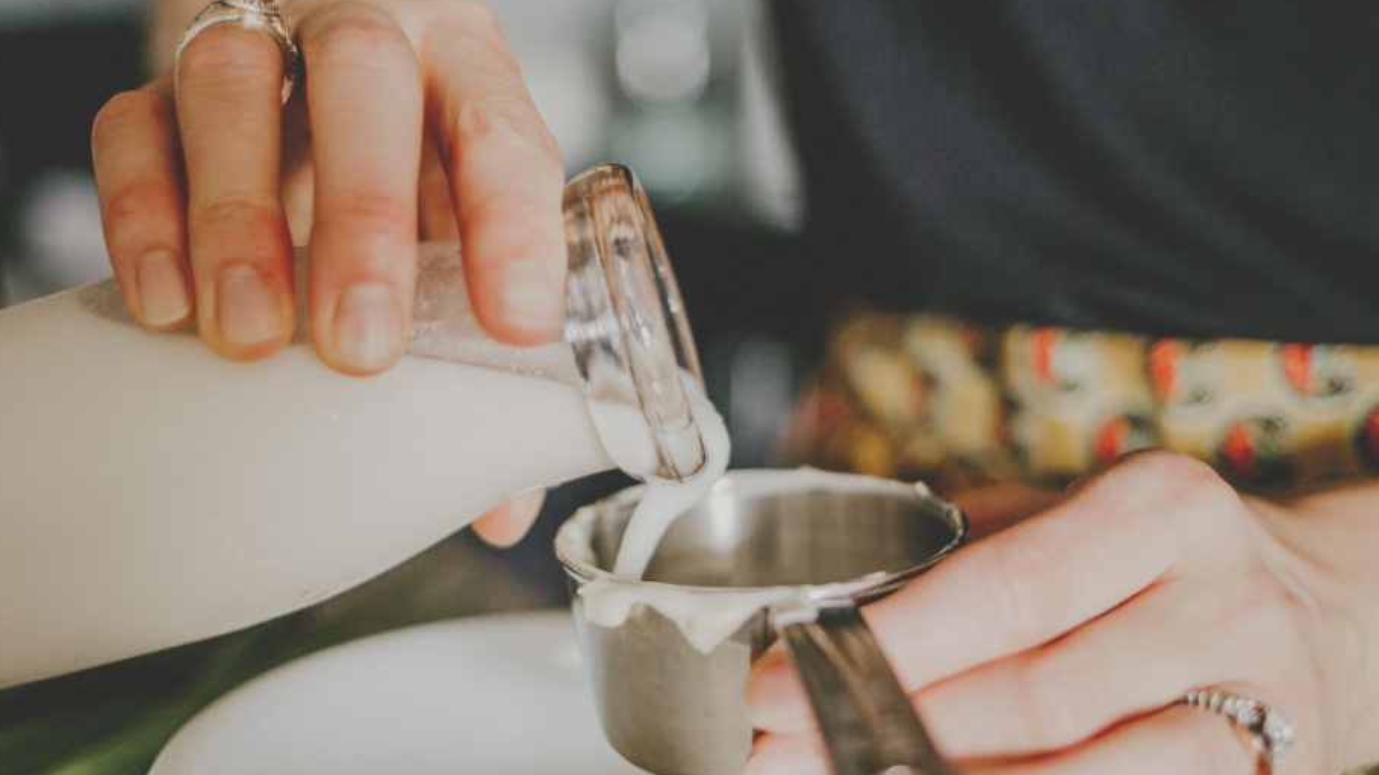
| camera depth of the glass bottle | 26 cm. |
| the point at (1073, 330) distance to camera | 40 cm. |
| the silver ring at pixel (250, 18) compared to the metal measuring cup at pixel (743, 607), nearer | The metal measuring cup. |
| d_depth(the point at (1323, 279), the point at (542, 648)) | 5 cm. |
